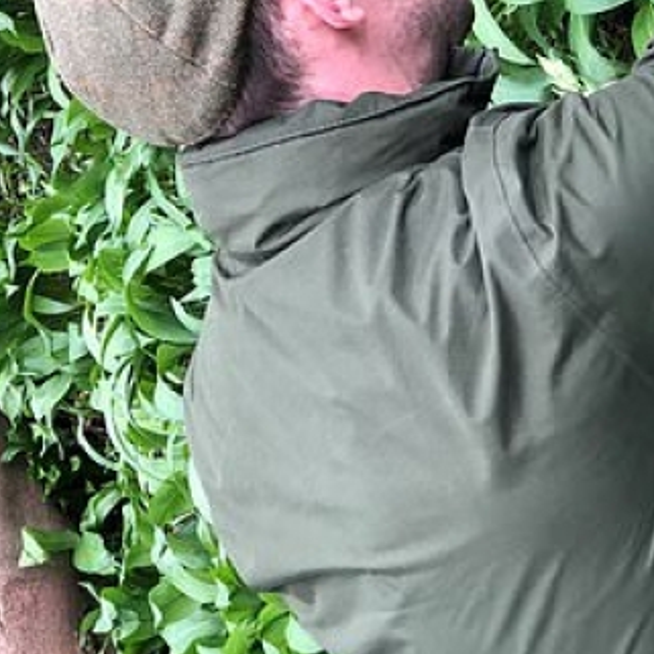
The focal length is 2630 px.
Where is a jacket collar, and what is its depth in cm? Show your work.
Position in the image: (327, 159)
Opposite edges: (196, 216), (494, 78)
Span in pixels = sqrt((494 - 196)^2 + (216 - 78)^2) = 328 px
Actual span ≈ 20.5 cm
Distance = focal length * actual span / span in pixels = 2630 * 20.5 / 328 = 164.4 cm
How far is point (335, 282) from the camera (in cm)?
159.6
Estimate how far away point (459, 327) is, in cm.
154.3
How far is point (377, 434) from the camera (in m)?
1.58
